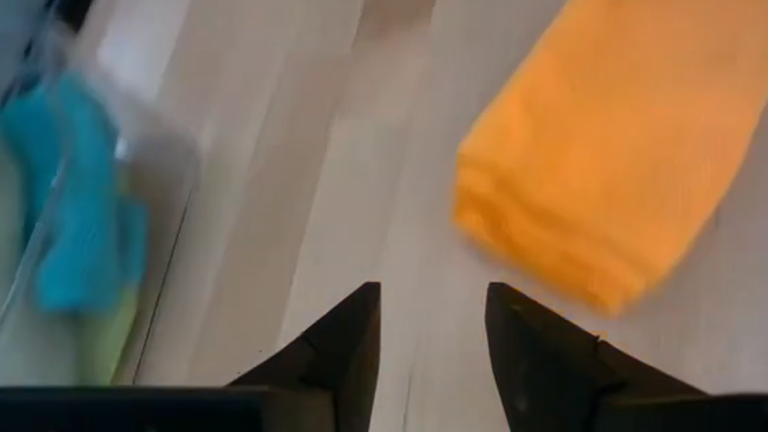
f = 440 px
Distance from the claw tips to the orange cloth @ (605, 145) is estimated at 118 millimetres.
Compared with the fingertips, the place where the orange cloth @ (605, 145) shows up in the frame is higher.
